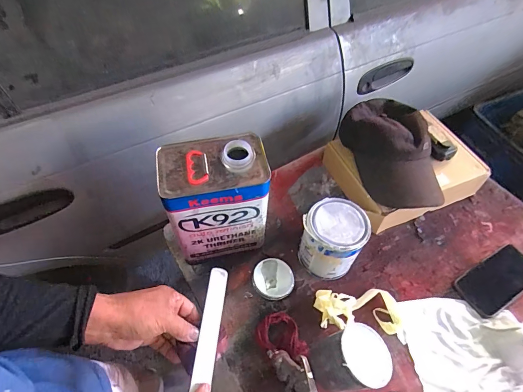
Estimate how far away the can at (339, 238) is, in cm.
61.0
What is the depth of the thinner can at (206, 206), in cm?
59.4
